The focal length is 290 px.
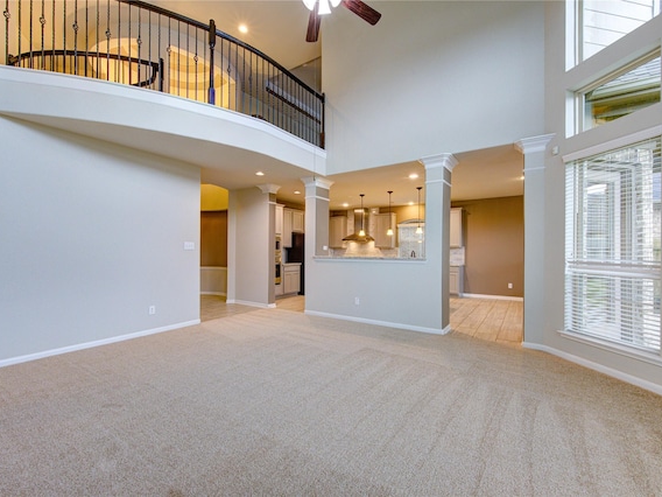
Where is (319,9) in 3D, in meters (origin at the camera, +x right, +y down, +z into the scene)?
(-0.11, -2.44, 3.00)

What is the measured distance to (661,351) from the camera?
2.44 m

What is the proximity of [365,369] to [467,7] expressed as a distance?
4.92 metres

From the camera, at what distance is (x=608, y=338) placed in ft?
9.41

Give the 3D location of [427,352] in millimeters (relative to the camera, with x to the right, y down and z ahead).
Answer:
(1150, 1241, 3448)

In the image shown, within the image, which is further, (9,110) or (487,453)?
(9,110)

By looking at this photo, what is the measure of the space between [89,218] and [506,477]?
186 inches

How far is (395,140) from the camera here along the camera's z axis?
465 centimetres

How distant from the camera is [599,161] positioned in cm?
302

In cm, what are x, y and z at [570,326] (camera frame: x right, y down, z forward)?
(275, 89, 329)

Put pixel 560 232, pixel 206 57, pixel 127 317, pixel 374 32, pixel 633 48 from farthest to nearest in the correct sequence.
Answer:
1. pixel 206 57
2. pixel 374 32
3. pixel 127 317
4. pixel 560 232
5. pixel 633 48

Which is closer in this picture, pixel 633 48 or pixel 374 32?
pixel 633 48

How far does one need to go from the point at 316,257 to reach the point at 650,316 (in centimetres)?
436

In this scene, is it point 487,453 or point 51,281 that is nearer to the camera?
point 487,453

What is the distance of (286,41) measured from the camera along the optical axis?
6175 millimetres

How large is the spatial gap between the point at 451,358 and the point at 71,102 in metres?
4.94

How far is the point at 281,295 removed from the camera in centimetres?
774

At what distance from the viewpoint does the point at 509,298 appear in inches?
287

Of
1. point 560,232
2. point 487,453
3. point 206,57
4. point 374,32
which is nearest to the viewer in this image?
point 487,453

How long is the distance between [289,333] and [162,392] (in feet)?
6.47

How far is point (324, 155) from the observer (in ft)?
17.8

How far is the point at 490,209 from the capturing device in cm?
763

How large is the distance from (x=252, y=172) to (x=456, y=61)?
360 cm
